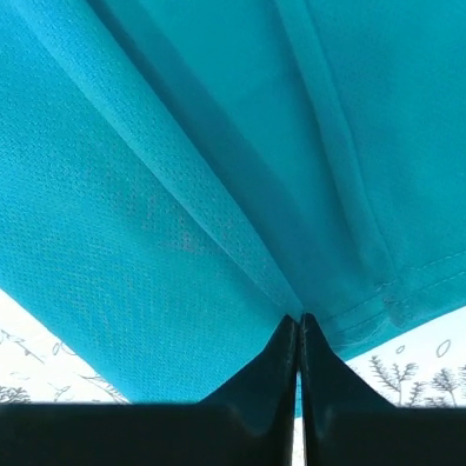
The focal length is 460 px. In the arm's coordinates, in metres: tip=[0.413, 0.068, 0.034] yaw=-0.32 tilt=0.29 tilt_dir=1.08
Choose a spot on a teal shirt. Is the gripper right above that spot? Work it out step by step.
Teal shirt: at (443, 263)
Where the gripper would land: (296, 303)
Error right in the picture ~ 0.048 m
Error up in the picture ~ 0.014 m
Picture right, in the arm's axes = (cos(yaw), sin(yaw)) = (cos(-0.32), sin(-0.32)) = (0.949, -0.315)
Picture up, in the arm's axes = (-sin(yaw), cos(yaw)) = (0.315, 0.949)
Move = error right * picture right + error up * picture up = 0.048 * (0.949, -0.315) + 0.014 * (0.315, 0.949) = (0.050, -0.002) m
New position = tip + move = (0.413, 0.068) + (0.050, -0.002) = (0.463, 0.066) m
Length of the move = sqrt(0.050**2 + (-0.002)**2) = 0.050 m
Lined up (within 0.02 m)? 0.050 >= 0.02, so no
